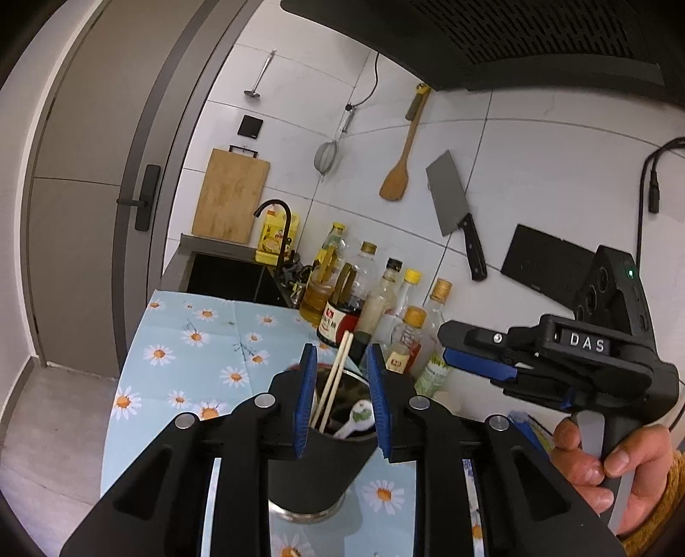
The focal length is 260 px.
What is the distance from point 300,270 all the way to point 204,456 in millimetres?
907

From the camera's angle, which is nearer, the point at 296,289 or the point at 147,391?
the point at 147,391

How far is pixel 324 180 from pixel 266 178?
0.819 ft

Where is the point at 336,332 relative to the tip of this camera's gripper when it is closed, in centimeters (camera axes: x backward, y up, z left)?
(-48.4, -7.3, 1.8)

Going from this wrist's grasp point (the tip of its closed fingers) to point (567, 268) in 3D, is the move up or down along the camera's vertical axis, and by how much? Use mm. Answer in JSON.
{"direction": "up", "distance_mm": 60}

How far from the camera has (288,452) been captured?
6.6 cm

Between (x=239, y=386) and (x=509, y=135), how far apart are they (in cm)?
66.6

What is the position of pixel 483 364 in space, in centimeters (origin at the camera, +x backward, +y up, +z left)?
(-17.1, -5.8, -10.4)

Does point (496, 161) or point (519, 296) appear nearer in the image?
point (519, 296)

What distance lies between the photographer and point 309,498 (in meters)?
0.197

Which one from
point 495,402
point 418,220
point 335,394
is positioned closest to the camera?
point 335,394

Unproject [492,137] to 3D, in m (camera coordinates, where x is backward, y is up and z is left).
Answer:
(-0.403, 0.297, -0.295)

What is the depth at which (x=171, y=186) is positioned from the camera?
855 mm

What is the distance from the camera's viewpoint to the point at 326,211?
39.42 inches

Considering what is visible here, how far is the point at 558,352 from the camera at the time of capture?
92mm

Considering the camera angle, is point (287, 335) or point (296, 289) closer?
point (287, 335)

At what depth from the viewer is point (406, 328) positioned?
417 millimetres

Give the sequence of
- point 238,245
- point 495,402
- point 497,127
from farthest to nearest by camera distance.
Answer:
point 238,245, point 497,127, point 495,402

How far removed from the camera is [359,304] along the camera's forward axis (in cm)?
60.3

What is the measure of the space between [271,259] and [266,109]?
2.143 ft

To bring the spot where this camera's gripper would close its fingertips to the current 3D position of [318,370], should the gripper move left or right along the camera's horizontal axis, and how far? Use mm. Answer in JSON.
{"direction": "left", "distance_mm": 26}

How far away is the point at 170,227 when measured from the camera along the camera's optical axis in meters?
0.913

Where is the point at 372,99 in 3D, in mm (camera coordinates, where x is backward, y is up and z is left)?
(-826, 720, -110)

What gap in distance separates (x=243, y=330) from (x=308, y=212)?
0.744 m

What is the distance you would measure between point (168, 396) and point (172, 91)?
1.122 m

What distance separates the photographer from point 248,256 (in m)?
1.068

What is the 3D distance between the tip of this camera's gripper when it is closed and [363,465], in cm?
14.9
